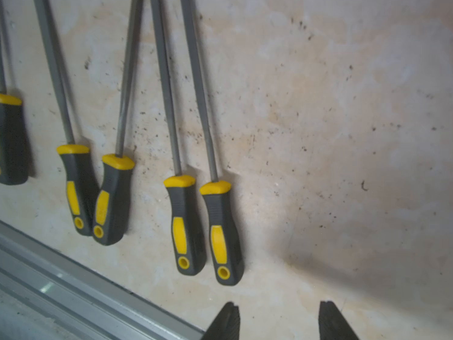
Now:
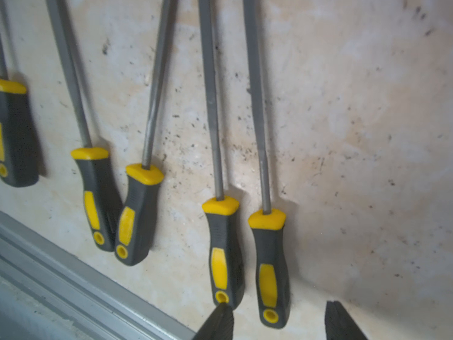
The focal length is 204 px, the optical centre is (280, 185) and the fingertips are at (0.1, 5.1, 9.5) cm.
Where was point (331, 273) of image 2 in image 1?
[272, 232]
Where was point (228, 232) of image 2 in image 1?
[186, 203]
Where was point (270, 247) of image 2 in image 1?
[218, 211]
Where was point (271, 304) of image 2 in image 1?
[222, 260]
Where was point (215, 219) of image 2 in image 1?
[175, 192]
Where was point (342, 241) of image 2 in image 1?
[276, 202]
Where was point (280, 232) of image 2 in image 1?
[226, 198]
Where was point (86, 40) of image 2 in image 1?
[71, 59]
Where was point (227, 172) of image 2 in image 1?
[184, 154]
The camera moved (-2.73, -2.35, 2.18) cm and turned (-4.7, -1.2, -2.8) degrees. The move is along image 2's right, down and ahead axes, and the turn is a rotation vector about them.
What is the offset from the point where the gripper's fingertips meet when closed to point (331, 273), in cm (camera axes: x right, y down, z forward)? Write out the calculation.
Match in image 1: (272, 232)
Lens distortion: small
With the camera's turn undone = (272, 232) rotated by (4.7, 1.2, 2.8) degrees = (275, 214)
Shift in y = 214 - 273 = -59 px
Pixels from centre = 214 - 185 = 29 px
Depth = (focal length * move down - pixels from centre * move ahead) / shift = (204 * (-2.35) - 29 * 2.18) / (-59) = (-479.4 - 63.22) / (-59) = -542.62 / (-59) = 9.2 cm
Right of the camera: about 2.3 cm
Down from the camera: about 3.7 cm
From the fingertips = (right, down, depth) - fingertips = (2.3, 3.7, 9.2) - (0.1, 5.1, 9.5) = (2.2, -1.4, -0.3) cm
Between the fingers? maybe
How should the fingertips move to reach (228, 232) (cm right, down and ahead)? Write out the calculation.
Match in image 1: (186, 203)
Lens distortion: small
With the camera's turn undone = (186, 203) rotated by (4.7, 1.2, 2.8) degrees = (191, 182)
Shift in y = 182 - 232 = -50 px
Pixels from centre = 182 - 185 = -3 px
Depth = (focal length * move down - pixels from centre * move ahead) / shift = (204 * (-2.35) - (-3) * 2.18) / (-50) = (-479.4 - (-6.54)) / (-50) = -472.86 / (-50) = 9.5 cm
Right of the camera: about -2.4 cm
Down from the camera: about 2.0 cm
From the fingertips = (right, down, depth) - fingertips = (-2.4, 2.0, 9.5) - (0.1, 5.1, 9.5) = (-2.5, -3.1, 0.0) cm
Between the fingers? no
